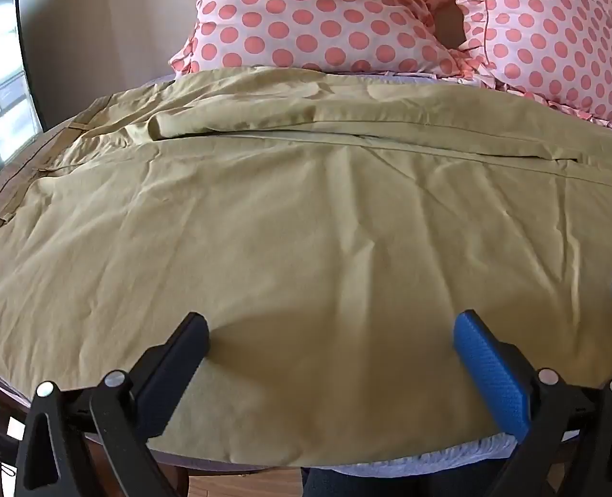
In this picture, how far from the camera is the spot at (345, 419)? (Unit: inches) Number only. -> 3.6
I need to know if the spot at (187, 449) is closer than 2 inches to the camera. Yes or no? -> No.
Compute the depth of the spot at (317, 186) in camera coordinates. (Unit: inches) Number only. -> 7.1
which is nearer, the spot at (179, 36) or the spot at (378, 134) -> spot at (378, 134)
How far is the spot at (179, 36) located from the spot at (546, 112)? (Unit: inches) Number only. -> 26.5
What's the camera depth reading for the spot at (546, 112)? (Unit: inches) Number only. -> 9.2
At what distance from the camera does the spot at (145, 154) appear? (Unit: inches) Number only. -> 8.4
